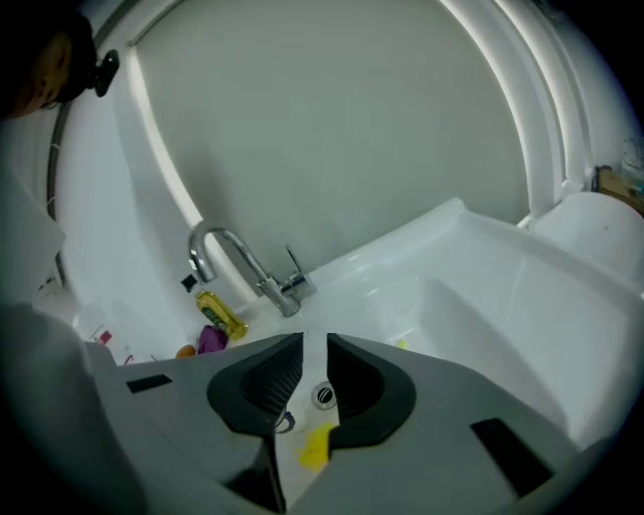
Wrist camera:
### How long would a straight line from the surface at (194, 151) to the surface at (319, 313) be?
511 mm

### Estimate the distance between the camera and the surface at (194, 151).
280 mm

### How much distance separates the camera from the surface at (269, 302)?
374 mm

### Do you think the surface at (417, 262) or the surface at (274, 308) is closer to the camera?
the surface at (417, 262)

